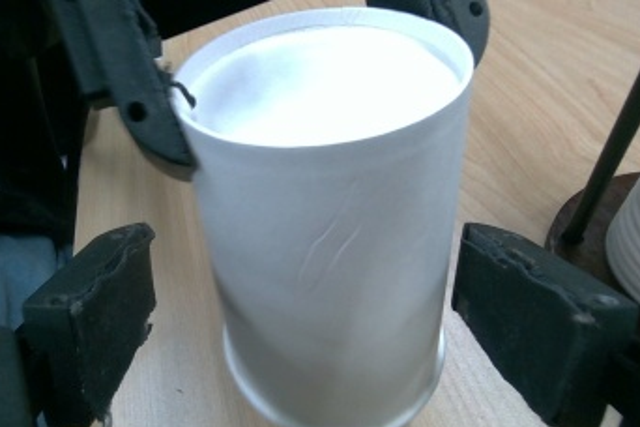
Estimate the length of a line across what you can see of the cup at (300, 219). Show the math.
Physical span ≈ 5.2 cm
Edges: (198, 209), (451, 235)
Apparent span = √((451 - 198)² + (235 - 209)²) = 254 px
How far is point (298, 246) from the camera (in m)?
0.075
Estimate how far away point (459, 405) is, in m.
0.162
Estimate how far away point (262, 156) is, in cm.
6.4
